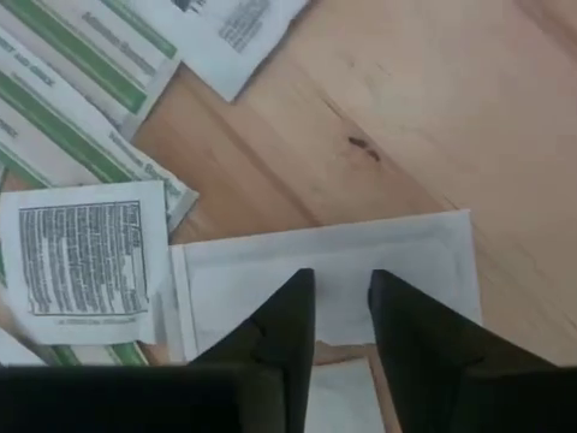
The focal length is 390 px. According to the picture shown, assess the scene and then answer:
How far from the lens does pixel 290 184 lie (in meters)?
0.107

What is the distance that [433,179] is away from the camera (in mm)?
99

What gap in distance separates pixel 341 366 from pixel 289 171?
5.6 cm

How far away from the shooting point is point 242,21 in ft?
0.346

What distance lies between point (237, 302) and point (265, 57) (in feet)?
0.225

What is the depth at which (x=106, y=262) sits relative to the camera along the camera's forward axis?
11.6 cm

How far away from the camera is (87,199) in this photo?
0.117 metres

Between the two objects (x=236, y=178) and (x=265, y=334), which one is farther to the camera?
(x=236, y=178)

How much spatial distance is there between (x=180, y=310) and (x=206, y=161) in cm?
4.4

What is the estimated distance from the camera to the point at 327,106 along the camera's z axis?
0.104m

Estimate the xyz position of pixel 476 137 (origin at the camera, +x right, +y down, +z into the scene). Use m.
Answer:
(0.048, -0.020, 0.096)

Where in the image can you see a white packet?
[331,279]

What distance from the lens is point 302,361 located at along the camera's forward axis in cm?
7.4

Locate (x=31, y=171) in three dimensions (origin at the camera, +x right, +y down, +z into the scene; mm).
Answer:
(-78, -14, 122)

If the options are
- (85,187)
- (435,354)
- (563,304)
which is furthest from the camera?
(85,187)

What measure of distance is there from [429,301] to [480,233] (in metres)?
0.029

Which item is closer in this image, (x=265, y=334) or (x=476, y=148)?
(x=265, y=334)

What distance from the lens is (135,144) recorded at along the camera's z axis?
0.116m
